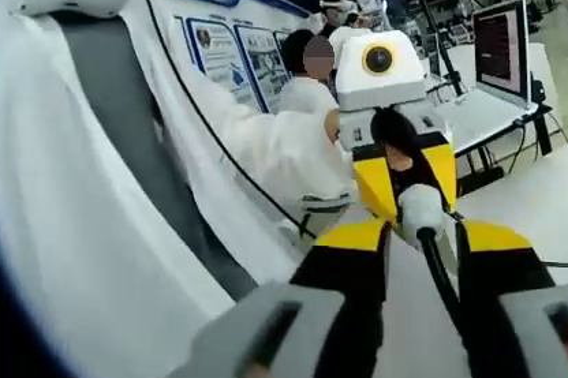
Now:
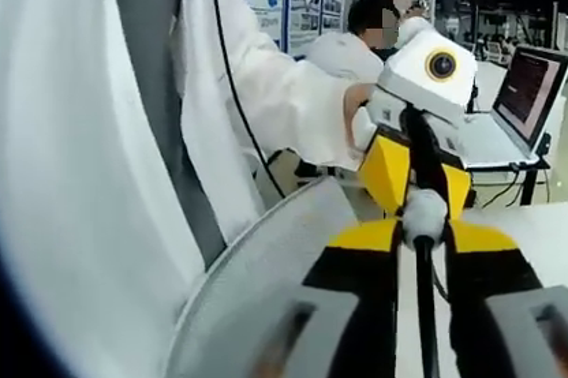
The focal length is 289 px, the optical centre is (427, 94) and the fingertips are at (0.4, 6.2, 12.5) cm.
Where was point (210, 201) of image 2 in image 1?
[248, 270]
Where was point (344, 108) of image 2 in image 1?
[330, 138]
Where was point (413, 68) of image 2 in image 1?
[356, 77]
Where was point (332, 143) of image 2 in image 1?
[334, 170]
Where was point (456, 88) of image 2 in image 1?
[404, 71]
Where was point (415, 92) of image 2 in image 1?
[372, 95]
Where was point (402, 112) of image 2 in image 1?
[371, 121]
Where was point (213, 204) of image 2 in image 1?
[251, 272]
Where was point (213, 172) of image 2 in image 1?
[243, 245]
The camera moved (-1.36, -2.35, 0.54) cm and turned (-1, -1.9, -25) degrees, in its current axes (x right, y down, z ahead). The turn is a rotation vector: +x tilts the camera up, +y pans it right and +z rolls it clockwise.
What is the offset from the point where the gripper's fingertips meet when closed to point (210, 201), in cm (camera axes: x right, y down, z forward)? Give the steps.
In image 1: (248, 270)
Lens distortion: too large to triangulate
Estimated depth: about 18.8 cm
Right of the camera: about -19.0 cm
Down from the camera: about 9.4 cm
From the fingertips = (right, down, depth) - fingertips = (-19.0, 9.4, 18.8) - (0.4, 6.2, 12.5) = (-19.4, 3.2, 6.3) cm
Would closing now pinch that exact spot? no
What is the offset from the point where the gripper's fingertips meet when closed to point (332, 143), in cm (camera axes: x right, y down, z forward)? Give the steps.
In image 1: (334, 170)
Lens distortion: small
Without the rotation = (334, 170) rotated by (1, 1.9, 25) degrees = (323, 120)
Parallax in y = 120 - 143 = -23 px
Pixels from centre = 120 - 94 = 26 px
Depth = (focal length * move down - pixels from centre * move ahead) / parallax = (289 * (-2.35) - 26 * 0.54) / (-23) = (-679.15 - 14.04) / (-23) = -693.19 / (-23) = 30.1 cm
Right of the camera: about -10.4 cm
Down from the camera: about 5.4 cm
From the fingertips = (right, down, depth) - fingertips = (-10.4, 5.4, 30.1) - (0.4, 6.2, 12.5) = (-10.8, -0.8, 17.6) cm
Would closing now pinch that exact spot? no
